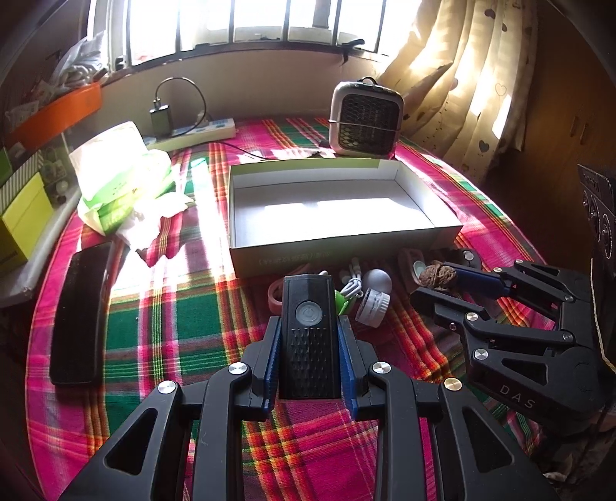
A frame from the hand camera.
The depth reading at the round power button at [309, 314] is 111 mm.
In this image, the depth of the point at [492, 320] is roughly 95 mm.
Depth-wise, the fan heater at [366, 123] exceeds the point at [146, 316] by 159 mm.
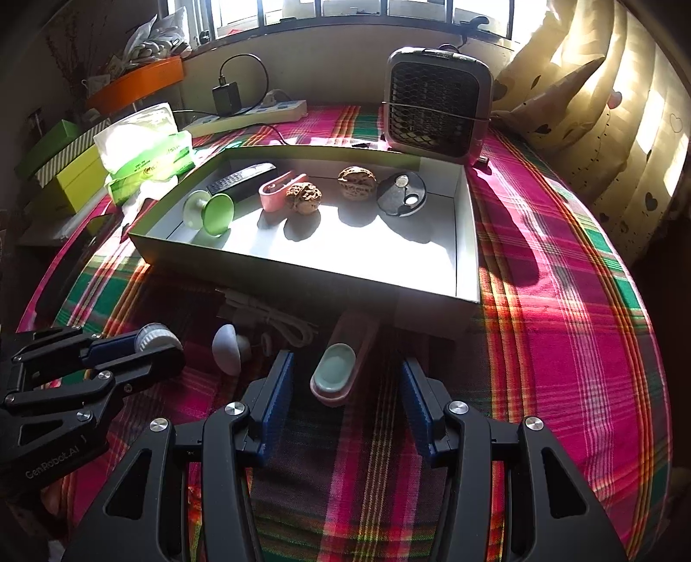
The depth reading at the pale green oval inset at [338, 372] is 106 mm.
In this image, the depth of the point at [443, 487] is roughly 89 mm.
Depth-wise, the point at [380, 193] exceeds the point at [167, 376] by 89 mm.
